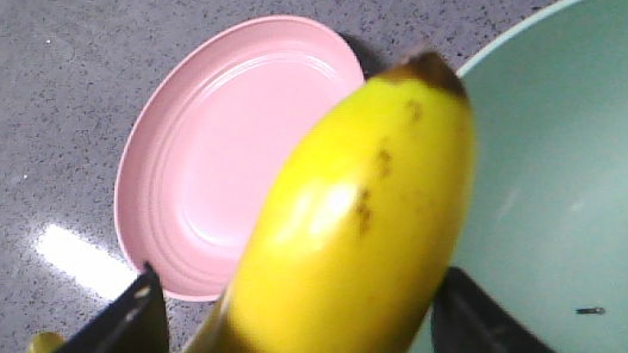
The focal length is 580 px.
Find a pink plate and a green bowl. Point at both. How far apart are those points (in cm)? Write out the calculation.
Pink plate: at (212, 137), depth: about 42.3 cm
Green bowl: at (565, 235), depth: about 25.5 cm
Gap across the image: about 18.2 cm
Depth gap = 42.3 - 25.5 = 16.8 cm
Straight-line distance = sqrt(gap across the image^2 + depth gap^2) = sqrt(18.2^2 + 16.8^2) = 24.8 cm
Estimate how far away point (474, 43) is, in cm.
34.4
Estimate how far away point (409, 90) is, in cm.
9.5
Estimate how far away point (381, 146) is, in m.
0.092
